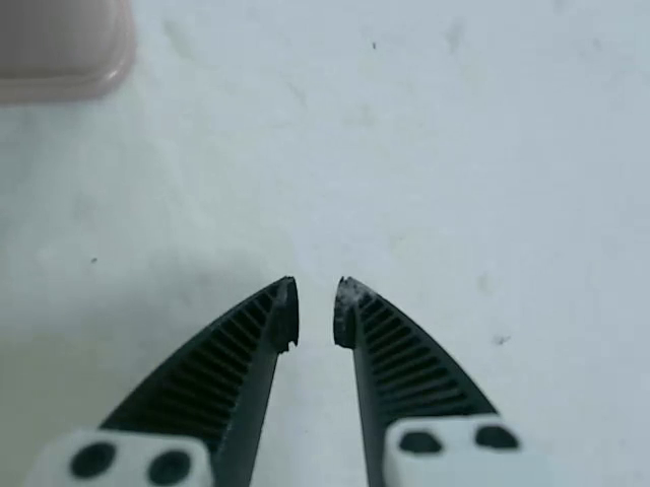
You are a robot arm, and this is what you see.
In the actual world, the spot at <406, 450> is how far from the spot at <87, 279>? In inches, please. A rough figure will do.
5
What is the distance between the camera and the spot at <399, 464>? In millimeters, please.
74
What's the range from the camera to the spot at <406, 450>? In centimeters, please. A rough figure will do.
8
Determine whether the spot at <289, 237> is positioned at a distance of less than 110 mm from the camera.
no
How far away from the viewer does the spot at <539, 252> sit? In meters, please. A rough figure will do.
0.22
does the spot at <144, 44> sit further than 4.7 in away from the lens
yes
